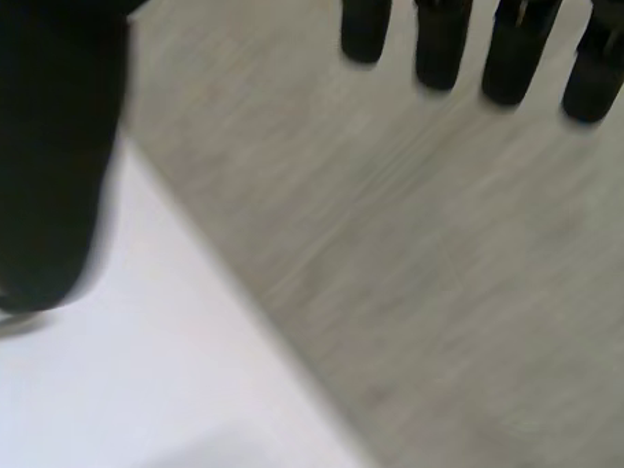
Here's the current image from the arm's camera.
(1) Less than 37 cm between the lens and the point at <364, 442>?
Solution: no
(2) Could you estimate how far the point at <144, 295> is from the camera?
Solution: 64.1 cm
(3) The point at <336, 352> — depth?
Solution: 73.0 cm
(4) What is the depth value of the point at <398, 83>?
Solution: 71.8 cm
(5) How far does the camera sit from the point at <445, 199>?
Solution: 68.1 cm
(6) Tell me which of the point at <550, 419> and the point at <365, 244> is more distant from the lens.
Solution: the point at <365, 244>
